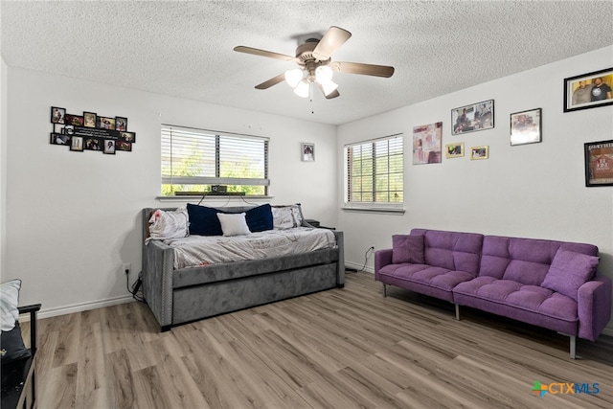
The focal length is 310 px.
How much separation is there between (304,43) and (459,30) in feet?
3.96

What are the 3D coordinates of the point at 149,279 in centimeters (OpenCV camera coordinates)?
(-162, 77, 318)

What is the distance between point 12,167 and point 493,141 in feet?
16.3

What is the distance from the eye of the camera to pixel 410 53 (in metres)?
2.75

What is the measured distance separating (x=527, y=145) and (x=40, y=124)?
16.3ft

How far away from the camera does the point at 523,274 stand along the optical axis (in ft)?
9.48

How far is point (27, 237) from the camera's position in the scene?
304 centimetres

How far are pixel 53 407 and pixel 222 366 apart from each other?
948mm

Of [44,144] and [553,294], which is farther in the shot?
[44,144]

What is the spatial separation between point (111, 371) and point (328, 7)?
2.90 meters

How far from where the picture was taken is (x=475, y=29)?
2355mm

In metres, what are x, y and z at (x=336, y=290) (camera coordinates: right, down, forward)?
(0.39, 1.11, 3.96)

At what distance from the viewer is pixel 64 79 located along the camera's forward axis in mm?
3213

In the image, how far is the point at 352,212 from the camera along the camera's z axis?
17.1 ft

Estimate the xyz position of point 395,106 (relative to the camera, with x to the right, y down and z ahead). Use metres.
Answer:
(1.27, -1.40, 4.40)

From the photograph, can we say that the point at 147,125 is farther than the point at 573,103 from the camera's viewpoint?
Yes

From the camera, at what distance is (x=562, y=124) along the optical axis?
2.90m

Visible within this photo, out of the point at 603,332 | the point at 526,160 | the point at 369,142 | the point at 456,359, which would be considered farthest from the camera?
the point at 369,142

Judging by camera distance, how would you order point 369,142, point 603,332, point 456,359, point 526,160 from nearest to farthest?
point 456,359, point 603,332, point 526,160, point 369,142

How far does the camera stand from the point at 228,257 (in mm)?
3182

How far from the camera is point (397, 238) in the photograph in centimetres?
380

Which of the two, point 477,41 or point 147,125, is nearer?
point 477,41

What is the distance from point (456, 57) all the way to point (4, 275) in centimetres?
472
